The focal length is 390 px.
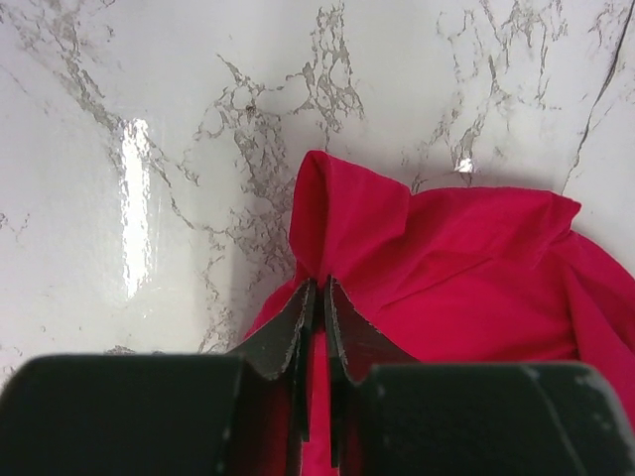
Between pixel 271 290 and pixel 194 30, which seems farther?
pixel 271 290

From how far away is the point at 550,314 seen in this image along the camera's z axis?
0.246m

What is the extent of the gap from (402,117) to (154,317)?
0.159 metres

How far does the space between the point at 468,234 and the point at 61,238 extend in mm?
197

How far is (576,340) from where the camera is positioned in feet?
0.828

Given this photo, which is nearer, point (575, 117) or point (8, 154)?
point (8, 154)

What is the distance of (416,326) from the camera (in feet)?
0.733

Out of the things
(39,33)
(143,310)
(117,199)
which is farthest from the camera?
(143,310)

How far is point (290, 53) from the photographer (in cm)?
16.6

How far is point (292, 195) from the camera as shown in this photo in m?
0.189

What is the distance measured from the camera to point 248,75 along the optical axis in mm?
165

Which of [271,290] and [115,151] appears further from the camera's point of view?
[271,290]

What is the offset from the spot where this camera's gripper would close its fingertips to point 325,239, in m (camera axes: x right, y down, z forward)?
(0.003, -0.019, 0.015)

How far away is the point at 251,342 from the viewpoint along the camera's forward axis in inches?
3.42

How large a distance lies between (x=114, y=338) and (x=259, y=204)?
101 mm

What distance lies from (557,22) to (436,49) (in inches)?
2.55

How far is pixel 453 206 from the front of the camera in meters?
0.191

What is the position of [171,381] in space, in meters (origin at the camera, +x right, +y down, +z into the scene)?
(-0.013, 0.012, 0.033)

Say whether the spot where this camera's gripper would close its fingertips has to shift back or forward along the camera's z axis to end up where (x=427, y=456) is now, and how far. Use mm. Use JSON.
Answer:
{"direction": "back", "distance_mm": 115}

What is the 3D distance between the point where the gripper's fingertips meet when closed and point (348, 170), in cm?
5.6

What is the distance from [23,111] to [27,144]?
13 mm

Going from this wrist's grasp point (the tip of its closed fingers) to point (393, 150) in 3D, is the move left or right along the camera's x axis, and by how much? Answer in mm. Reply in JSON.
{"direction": "right", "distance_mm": 37}

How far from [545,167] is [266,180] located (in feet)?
0.510

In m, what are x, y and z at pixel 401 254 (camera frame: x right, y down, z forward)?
(0.039, 0.007, 0.193)

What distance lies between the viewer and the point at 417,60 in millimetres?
179

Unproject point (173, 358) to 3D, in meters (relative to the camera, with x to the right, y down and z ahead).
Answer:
(-0.013, 0.011, 0.034)

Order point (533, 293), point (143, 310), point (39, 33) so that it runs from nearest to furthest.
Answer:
1. point (39, 33)
2. point (143, 310)
3. point (533, 293)
